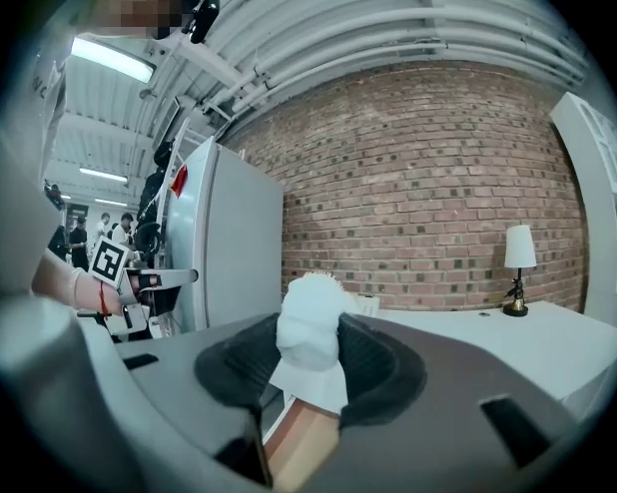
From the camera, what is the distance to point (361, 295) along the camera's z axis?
29.92 inches

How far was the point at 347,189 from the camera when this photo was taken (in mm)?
820

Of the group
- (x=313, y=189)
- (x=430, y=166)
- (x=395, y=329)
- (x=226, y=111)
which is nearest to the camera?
(x=395, y=329)

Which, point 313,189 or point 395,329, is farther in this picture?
point 313,189

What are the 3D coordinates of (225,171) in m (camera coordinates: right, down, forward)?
(-0.365, -0.328, 0.568)

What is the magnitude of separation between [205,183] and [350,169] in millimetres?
758

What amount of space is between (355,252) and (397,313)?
37.5cm

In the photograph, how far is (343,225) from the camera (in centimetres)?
82.6

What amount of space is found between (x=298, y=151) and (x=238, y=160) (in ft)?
1.78

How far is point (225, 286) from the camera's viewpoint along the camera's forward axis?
1.910ft

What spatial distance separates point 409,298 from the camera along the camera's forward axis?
25.36 inches

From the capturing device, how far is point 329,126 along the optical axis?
2.897 ft

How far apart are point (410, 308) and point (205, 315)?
915mm

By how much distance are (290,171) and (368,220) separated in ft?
2.20

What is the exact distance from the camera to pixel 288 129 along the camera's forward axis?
41.97 inches

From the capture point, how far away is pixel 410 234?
2.157ft

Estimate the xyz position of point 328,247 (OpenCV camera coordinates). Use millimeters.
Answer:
(118, 9, 864)

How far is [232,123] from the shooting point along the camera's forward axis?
4.435 feet

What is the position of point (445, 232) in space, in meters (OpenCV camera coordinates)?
(0.657, -0.064, 0.573)

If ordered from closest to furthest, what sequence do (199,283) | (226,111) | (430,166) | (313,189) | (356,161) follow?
(199,283) → (430,166) → (356,161) → (313,189) → (226,111)

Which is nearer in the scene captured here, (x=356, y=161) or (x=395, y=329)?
(x=395, y=329)

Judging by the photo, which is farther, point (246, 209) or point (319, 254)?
point (319, 254)

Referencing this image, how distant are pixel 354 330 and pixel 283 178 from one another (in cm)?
114.4
